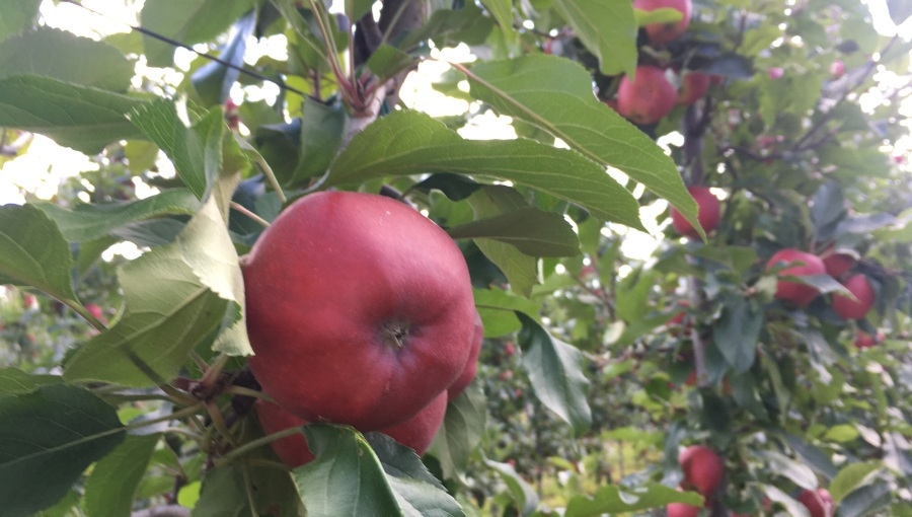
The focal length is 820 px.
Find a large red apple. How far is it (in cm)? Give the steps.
Location: (357, 309)
Endpoints: (302, 198), (407, 419)
Apparent size = √((407 − 302)² + (419 − 198)²) = 245 px
True size ≈ 7.8 cm
Distance from the camera = focal length × true size / apparent size = 820 × 7.8 / 245 = 26.1 cm
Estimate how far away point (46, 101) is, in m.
0.280
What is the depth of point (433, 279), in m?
0.268
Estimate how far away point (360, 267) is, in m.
0.258
